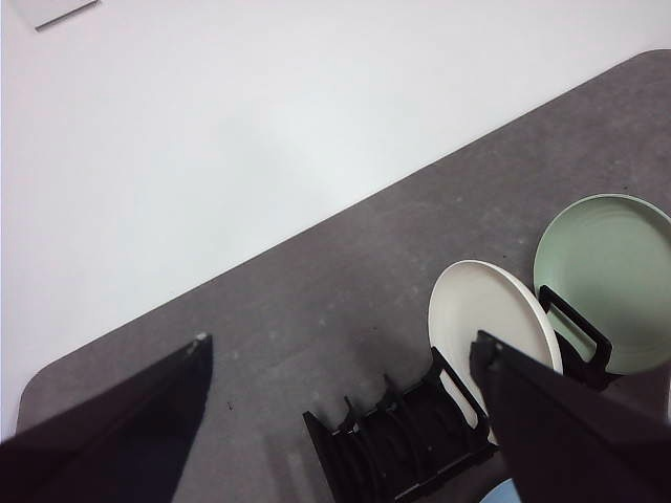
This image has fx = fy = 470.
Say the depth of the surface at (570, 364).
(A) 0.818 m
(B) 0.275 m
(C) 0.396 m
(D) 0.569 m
(D) 0.569 m
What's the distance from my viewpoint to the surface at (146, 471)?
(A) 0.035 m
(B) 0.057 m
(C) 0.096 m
(C) 0.096 m
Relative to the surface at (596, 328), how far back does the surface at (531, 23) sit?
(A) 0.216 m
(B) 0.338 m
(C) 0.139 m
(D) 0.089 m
(B) 0.338 m
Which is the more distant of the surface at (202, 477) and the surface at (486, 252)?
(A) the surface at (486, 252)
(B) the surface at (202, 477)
(A) the surface at (486, 252)
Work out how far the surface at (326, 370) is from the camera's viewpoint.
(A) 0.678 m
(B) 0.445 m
(A) 0.678 m
